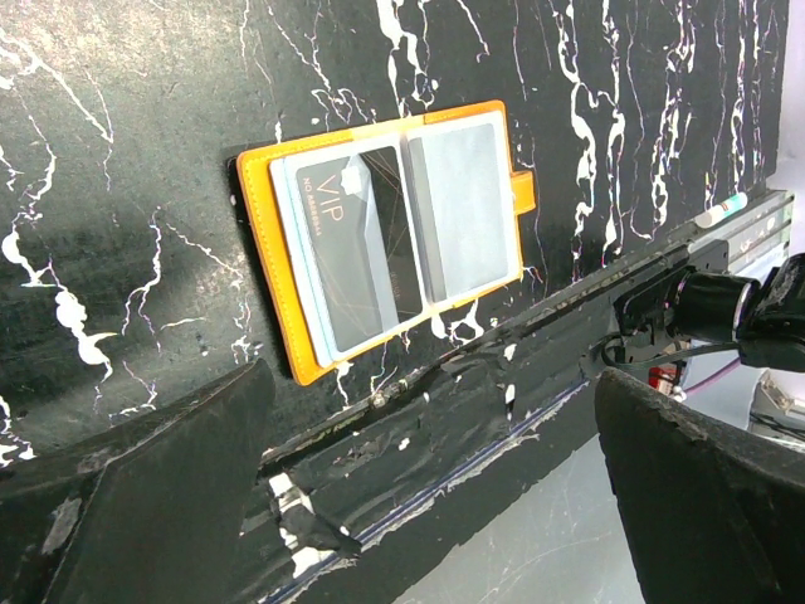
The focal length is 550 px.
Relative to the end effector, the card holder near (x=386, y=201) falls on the left.
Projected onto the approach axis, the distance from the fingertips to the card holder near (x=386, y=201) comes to 11.8 centimeters.
